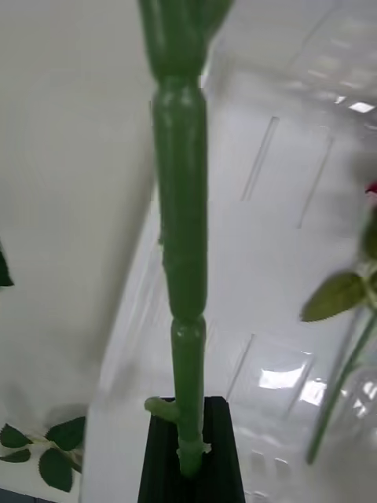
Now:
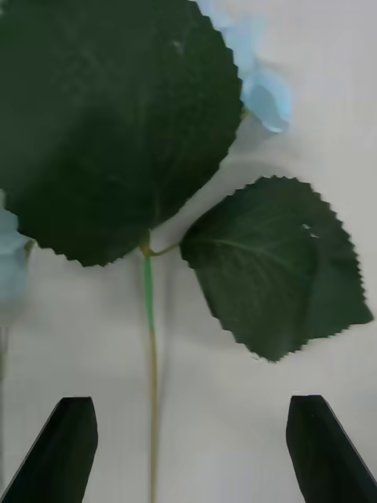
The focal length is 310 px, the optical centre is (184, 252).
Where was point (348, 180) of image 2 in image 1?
out of view
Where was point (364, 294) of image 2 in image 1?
[7, 270]
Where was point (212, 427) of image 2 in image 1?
out of view
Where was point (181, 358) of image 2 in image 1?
out of view
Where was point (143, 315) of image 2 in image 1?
out of view
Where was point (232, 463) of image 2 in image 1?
out of view
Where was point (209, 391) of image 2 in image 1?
out of view
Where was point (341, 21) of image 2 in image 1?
out of view
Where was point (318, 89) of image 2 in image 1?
out of view
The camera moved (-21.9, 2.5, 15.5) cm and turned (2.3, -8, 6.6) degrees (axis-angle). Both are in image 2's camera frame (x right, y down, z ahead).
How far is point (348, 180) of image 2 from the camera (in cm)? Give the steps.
Match in image 1: out of view, so can't triangulate
Depth by eye ≈ 15.2 cm
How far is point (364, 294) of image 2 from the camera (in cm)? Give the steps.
Match in image 1: (7, 270)
Lens distortion: small
With the camera's turn undone = (7, 270) rotated by (-2.3, 8, -6.6) degrees = (63, 298)
Shift in x = 63 - 364 = -301 px
Pixels from centre = 63 - 184 = -121 px
Depth = (focal length × move right - pixels from centre × move ahead) / shift = (310 × (-21.9) - (-121) × 15.5) / (-301) = (-6789 - (-1875.5)) / (-301) = -4913.5 / (-301) = 16.3 cm
